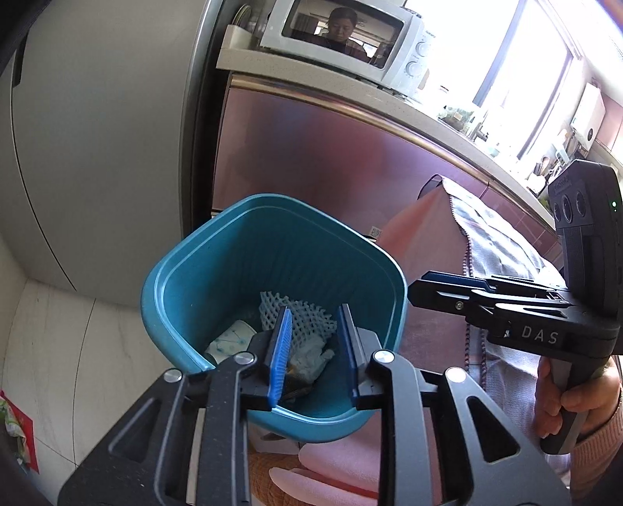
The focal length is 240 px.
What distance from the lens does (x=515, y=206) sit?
625mm

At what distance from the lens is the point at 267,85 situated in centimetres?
34.1

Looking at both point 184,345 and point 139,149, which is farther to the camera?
point 139,149

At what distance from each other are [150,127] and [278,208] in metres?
0.27

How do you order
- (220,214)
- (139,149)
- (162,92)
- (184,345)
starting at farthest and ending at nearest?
(139,149) → (162,92) → (220,214) → (184,345)

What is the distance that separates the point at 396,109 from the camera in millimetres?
392

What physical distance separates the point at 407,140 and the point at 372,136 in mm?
83

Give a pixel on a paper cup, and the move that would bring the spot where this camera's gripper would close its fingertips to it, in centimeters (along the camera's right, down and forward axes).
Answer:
[230, 339], offset (-11.2, 8.2, 16.2)

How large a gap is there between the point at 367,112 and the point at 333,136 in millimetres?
85

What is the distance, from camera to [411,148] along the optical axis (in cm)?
46.0

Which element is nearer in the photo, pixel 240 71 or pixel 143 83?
pixel 143 83

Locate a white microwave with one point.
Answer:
(343,39)

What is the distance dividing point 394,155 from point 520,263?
34.2 centimetres

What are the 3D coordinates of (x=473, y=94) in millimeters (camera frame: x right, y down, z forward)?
(890, -878, 901)

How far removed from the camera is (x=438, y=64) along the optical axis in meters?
0.79

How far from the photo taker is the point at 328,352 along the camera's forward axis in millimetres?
298

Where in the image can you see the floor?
(58, 350)

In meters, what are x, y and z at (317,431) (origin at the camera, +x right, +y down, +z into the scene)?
(0.002, 0.102, 0.108)

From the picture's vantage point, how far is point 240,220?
0.756 feet

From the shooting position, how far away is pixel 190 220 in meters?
0.51

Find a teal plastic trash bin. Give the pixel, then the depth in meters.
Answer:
(273, 249), 0.282 meters
